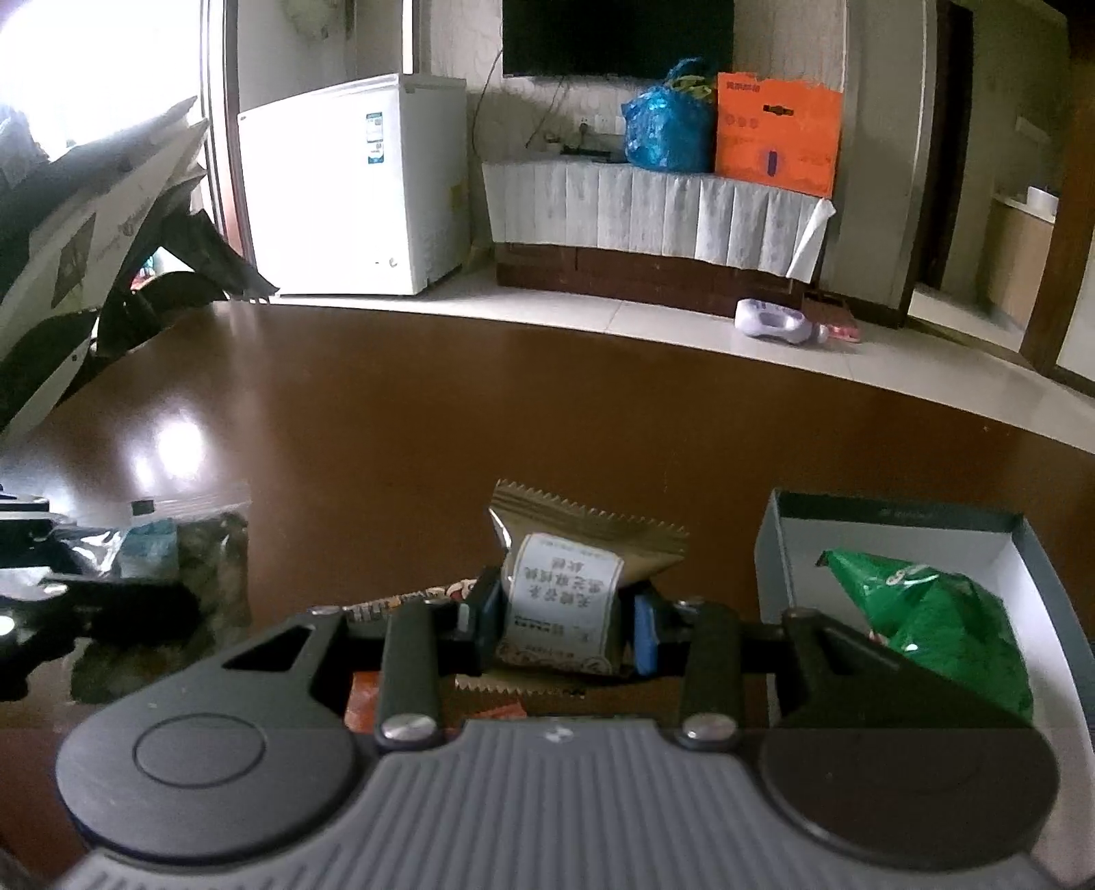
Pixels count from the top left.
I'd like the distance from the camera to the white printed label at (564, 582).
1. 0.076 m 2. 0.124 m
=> 2.
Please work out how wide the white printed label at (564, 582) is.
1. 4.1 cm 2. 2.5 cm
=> 2.
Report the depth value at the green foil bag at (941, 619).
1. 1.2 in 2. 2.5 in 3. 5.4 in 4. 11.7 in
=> 3.
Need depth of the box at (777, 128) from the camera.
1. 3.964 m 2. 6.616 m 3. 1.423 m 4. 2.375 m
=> 3.
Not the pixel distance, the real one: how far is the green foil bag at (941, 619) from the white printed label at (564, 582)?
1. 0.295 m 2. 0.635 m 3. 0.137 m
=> 3.
